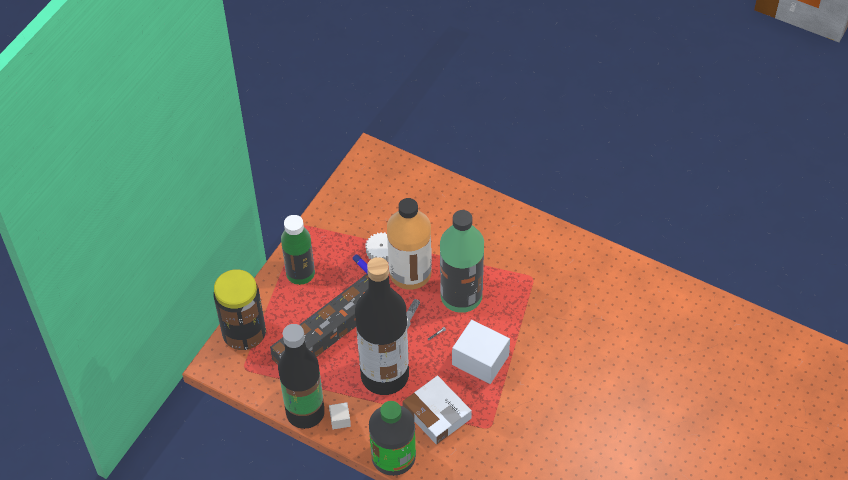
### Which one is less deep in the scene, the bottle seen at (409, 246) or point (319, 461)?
bottle seen at (409, 246)

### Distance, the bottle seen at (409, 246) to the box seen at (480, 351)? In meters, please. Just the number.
0.20

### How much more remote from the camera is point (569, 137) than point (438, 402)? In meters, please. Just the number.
1.13

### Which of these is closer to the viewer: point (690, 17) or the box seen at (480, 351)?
box seen at (480, 351)

